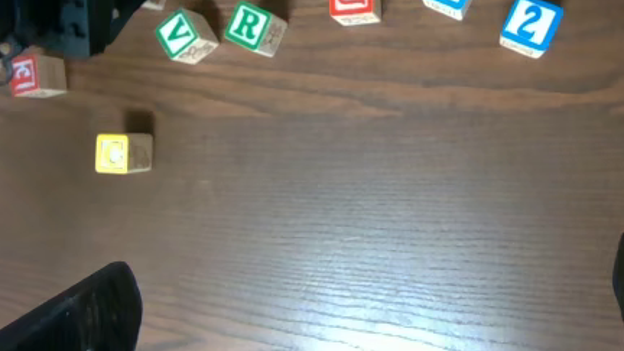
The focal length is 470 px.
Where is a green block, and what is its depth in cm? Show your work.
Pixel: (250, 22)
Edges: (240, 45), (257, 7)
Apparent size = √((257 - 240)² + (45 - 7)²) = 42 px
Physical size ≈ 3.0 cm
Distance from the camera = focal length × physical size / apparent size = 470 × 3.0 / 42 = 33.6 cm
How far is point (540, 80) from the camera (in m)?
0.32
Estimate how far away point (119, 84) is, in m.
0.40
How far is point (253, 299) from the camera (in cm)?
36.5
